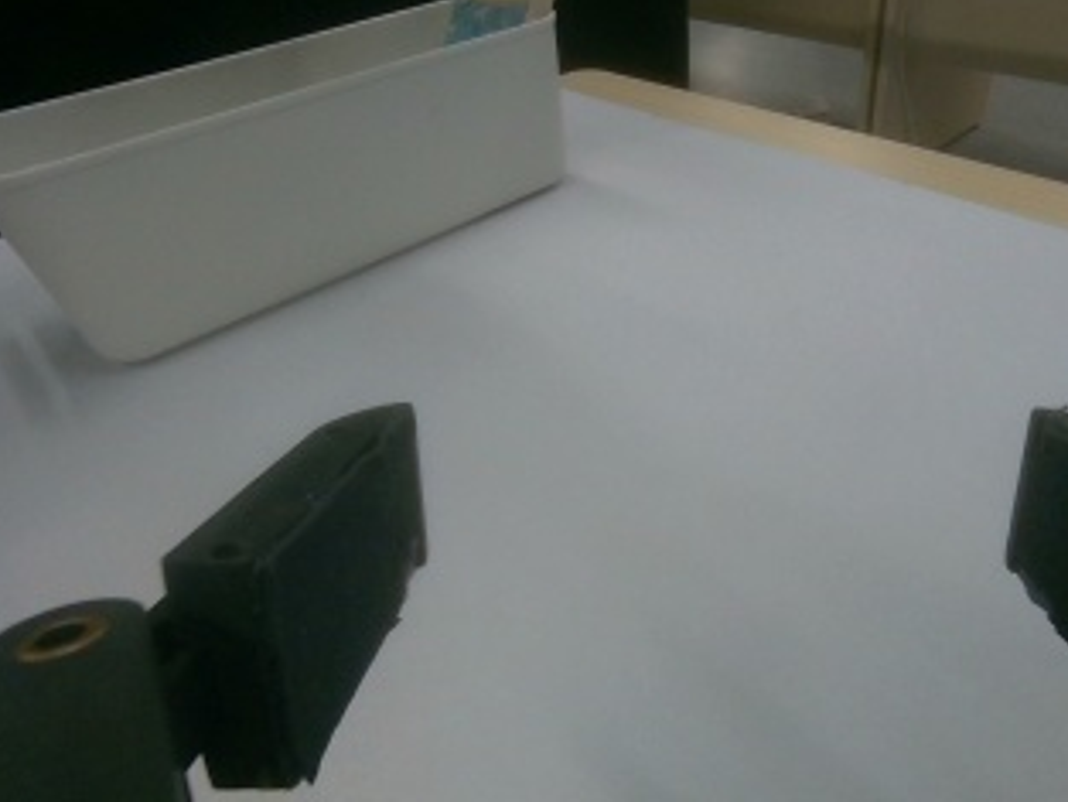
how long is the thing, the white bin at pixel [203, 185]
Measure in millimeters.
It's about 253mm long.
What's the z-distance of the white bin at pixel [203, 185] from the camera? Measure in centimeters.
Around 31.6cm.
